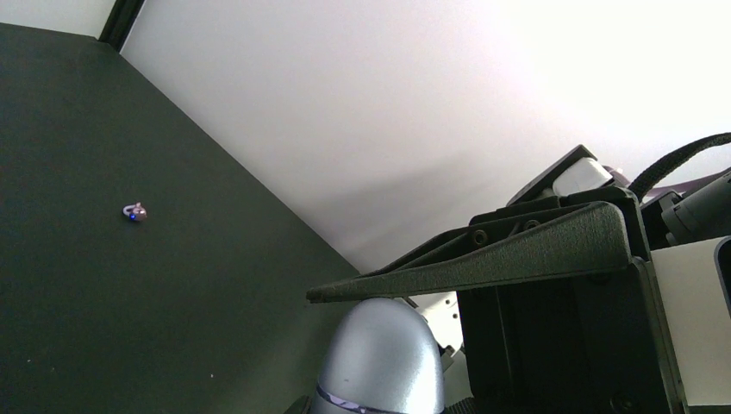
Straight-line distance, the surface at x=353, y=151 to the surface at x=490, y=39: 30 centimetres.
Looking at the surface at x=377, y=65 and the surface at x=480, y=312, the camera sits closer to the surface at x=480, y=312.
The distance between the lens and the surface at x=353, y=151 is 71 centimetres.
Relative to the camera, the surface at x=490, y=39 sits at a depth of 61 centimetres.
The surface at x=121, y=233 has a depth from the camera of 44 centimetres.
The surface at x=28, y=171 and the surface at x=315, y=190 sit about 43 centimetres from each other.
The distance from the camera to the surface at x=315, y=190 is 75 centimetres.
